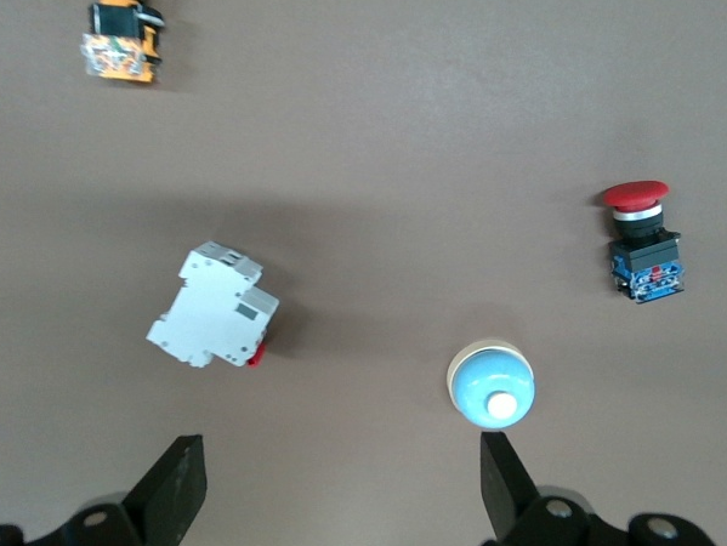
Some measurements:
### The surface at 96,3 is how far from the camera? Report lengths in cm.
30

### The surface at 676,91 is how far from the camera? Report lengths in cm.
31

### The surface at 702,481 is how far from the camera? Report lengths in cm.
38

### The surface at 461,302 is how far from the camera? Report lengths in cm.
35

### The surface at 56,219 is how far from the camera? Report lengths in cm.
34

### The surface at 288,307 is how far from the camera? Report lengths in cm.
35

